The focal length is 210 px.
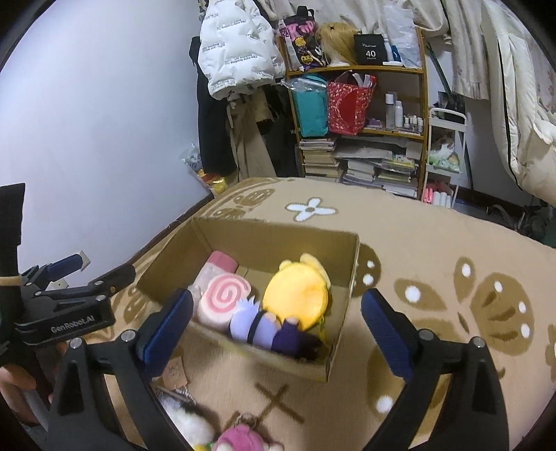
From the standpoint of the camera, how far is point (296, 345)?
196mm

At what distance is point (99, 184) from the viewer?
2.663 ft

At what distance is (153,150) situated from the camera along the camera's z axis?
1.01 meters

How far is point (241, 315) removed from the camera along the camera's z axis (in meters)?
0.23

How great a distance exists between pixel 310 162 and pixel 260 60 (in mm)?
626

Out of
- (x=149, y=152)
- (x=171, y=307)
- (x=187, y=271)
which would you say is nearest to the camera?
(x=171, y=307)

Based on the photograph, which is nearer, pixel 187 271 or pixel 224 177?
pixel 187 271

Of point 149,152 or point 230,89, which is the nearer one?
point 230,89

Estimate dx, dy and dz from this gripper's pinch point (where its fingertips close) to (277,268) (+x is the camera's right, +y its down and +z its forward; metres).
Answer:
(-0.002, 0.022, 0.194)

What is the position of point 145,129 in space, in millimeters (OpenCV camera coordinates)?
(-729, -559, 925)

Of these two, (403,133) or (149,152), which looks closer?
(403,133)

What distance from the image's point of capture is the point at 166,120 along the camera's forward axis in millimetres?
1000

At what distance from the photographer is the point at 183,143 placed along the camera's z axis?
3.729ft

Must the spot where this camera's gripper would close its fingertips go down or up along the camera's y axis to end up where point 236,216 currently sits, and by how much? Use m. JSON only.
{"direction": "up", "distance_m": 0.070}

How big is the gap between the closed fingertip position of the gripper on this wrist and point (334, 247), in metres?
0.14

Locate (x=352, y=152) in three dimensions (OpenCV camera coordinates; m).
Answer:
(0.399, -0.413, 1.033)

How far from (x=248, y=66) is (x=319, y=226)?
724 millimetres

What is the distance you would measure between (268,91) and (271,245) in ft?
3.60

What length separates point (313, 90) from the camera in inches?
33.19

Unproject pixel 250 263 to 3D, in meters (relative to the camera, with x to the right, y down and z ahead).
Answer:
(-0.043, 0.053, 0.342)

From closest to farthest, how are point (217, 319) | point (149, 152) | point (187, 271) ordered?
point (217, 319) < point (187, 271) < point (149, 152)

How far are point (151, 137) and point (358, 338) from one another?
1276 mm

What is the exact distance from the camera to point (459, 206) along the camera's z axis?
89.1cm

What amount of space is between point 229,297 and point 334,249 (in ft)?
0.47

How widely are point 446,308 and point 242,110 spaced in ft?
3.77

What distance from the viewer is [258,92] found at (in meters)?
0.98

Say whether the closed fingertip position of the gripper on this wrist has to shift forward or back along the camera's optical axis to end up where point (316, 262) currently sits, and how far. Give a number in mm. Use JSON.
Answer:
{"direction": "forward", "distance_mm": 128}
